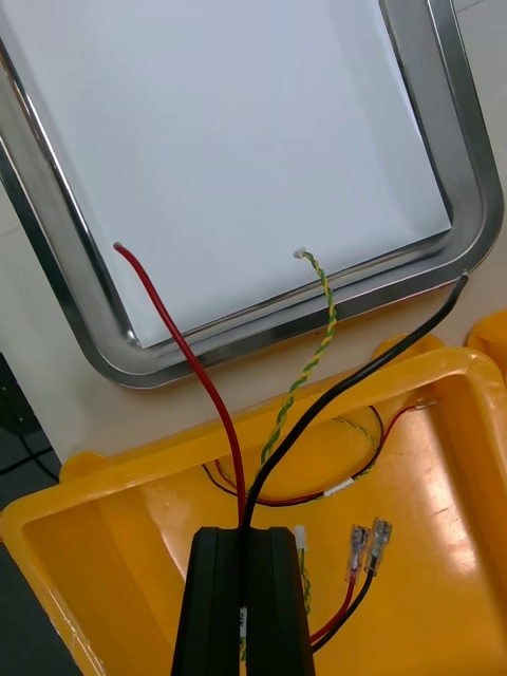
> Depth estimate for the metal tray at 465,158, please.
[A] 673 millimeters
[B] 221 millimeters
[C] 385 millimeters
B
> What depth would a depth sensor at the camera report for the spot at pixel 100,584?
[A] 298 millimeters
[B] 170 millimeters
A
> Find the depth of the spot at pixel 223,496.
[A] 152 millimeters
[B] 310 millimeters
B
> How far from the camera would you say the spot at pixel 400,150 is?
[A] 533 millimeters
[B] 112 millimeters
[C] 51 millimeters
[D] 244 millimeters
D
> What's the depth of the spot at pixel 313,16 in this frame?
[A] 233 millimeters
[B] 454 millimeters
A
